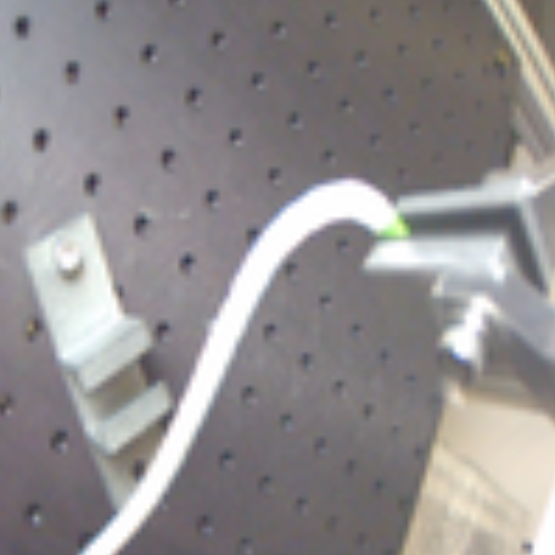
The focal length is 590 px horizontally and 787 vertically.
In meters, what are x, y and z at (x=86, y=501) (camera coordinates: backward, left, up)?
(-0.225, 0.077, -0.069)

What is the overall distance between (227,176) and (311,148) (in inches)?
2.00

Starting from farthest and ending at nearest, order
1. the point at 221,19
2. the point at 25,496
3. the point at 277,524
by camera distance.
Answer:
the point at 277,524
the point at 221,19
the point at 25,496

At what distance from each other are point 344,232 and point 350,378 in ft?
0.190

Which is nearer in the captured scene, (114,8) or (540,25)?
(114,8)

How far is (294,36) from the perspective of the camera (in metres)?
0.286

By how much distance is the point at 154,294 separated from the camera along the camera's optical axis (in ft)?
0.800

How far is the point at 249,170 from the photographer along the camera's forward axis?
27.1 centimetres

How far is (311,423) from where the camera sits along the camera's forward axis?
294mm

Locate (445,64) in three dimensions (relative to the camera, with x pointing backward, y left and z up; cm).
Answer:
(-35.9, -10.8, 10.2)

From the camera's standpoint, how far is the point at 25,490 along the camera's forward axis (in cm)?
21.0

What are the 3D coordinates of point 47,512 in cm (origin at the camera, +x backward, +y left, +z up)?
(-21.5, 9.1, -7.1)

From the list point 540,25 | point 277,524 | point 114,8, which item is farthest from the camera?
point 540,25

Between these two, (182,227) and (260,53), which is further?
(260,53)

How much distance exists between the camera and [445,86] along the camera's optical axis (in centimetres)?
35.8

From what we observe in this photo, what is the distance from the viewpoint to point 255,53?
0.895 feet

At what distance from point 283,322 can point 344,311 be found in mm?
40

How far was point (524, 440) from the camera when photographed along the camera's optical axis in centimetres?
100.8

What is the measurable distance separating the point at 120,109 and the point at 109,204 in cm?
3.1

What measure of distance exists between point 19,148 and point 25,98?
0.050ft

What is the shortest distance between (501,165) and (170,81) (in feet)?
0.831

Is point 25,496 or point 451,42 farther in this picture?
point 451,42

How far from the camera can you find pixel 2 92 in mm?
205
